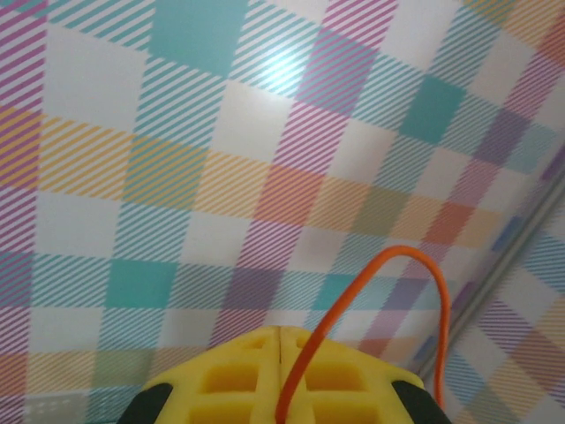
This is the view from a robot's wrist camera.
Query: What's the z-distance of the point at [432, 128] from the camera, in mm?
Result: approximately 528 mm
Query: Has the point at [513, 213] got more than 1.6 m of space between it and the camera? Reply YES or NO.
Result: NO
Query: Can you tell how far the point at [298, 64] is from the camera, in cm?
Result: approximately 41.1 cm
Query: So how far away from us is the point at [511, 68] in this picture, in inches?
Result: approximately 20.6 in
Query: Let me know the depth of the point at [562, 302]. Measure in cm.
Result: approximately 67.3 cm
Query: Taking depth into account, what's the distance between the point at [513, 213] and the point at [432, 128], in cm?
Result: approximately 34.3 cm
